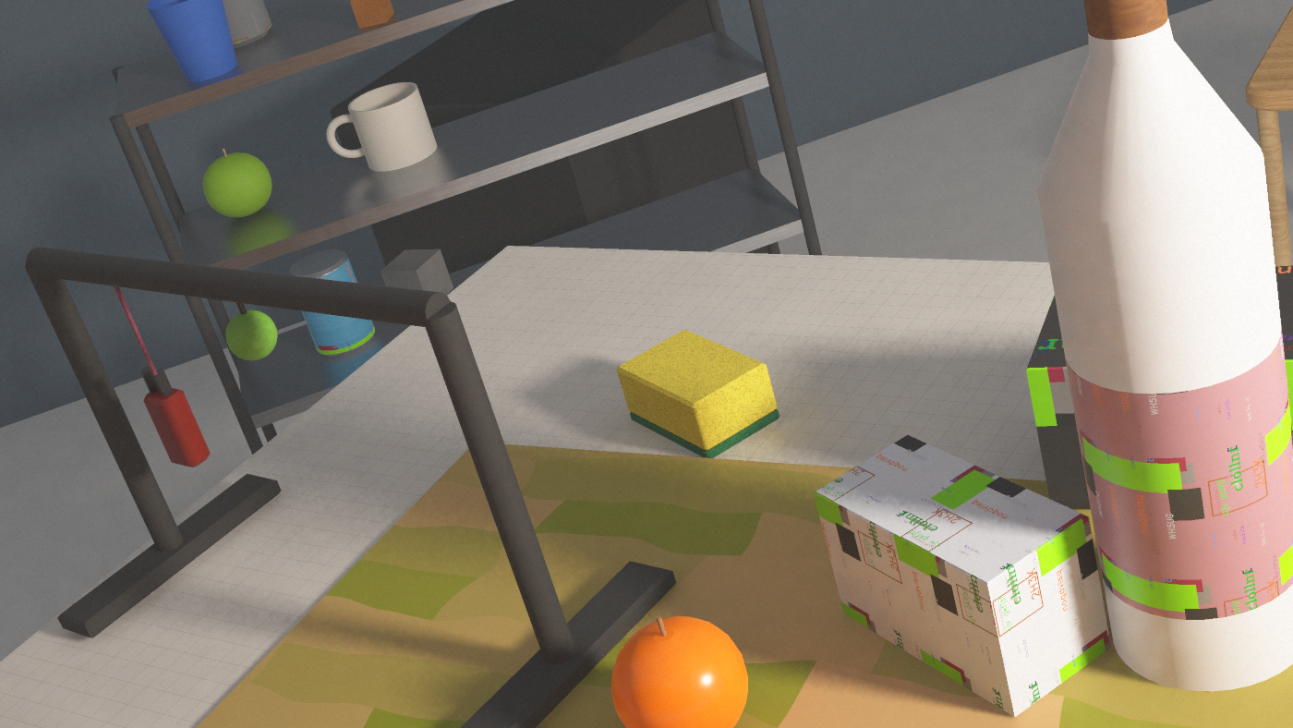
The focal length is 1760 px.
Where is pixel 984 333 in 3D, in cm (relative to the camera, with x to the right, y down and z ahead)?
(21.3, -1.9, 110.7)

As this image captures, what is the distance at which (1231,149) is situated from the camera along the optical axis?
2.208ft

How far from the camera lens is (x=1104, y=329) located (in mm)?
703

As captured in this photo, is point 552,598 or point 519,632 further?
point 519,632

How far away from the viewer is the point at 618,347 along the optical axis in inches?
48.12

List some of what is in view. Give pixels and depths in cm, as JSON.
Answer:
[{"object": "ball", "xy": [251, 335], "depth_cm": 90.7}, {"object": "bottle", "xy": [1174, 357], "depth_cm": 69.5}]

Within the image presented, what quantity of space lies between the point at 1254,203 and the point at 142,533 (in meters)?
2.693

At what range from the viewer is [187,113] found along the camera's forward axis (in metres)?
3.513

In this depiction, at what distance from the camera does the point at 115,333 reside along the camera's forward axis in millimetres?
3654

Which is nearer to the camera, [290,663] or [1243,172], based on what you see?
[1243,172]

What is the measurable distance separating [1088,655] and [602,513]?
12.79 inches

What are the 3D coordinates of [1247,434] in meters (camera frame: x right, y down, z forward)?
(0.244, 0.029, 0.715)

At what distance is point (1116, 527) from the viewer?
0.757 meters

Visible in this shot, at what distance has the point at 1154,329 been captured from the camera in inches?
27.20

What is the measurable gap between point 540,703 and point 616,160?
1790mm

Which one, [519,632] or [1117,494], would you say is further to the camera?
[519,632]

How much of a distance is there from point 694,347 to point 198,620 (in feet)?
1.129

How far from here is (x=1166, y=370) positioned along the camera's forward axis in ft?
2.293
